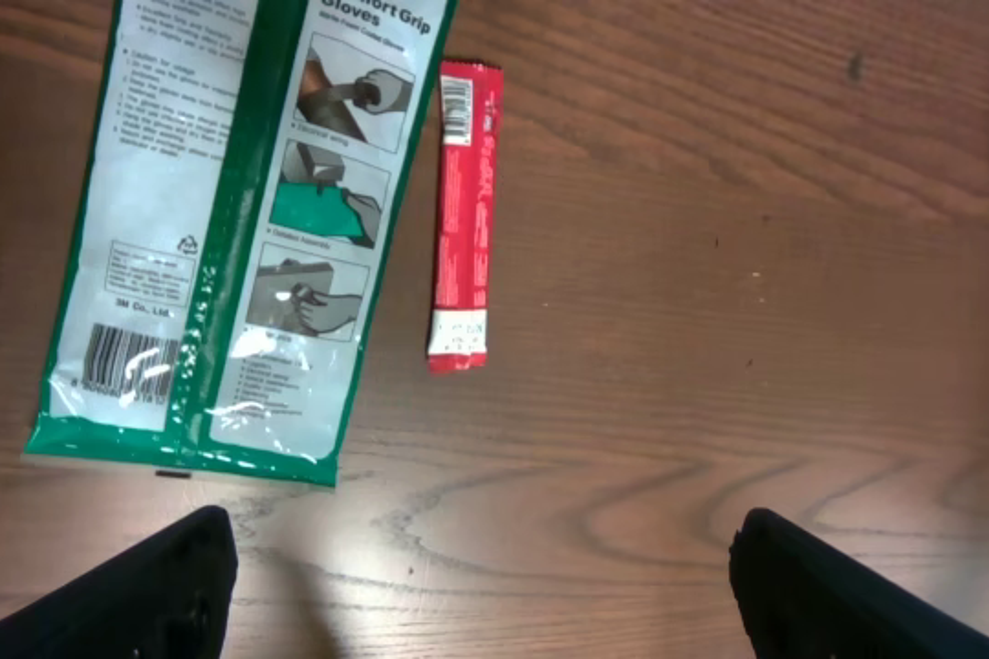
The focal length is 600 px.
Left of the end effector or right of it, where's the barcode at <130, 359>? left
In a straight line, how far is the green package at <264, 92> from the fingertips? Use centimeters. 23.3
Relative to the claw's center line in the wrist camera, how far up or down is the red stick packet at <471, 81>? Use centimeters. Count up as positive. 5.4
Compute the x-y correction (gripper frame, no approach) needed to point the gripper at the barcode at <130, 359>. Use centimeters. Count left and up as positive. 15.6, -5.6
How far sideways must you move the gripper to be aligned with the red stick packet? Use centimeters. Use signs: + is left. 0.4
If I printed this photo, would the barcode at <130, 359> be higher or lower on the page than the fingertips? Higher.
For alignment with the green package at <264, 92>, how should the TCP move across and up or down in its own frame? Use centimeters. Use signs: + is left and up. 9.4, 5.2
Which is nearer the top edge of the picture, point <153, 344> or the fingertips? Point <153, 344>.
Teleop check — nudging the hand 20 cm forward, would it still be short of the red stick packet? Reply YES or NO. YES.
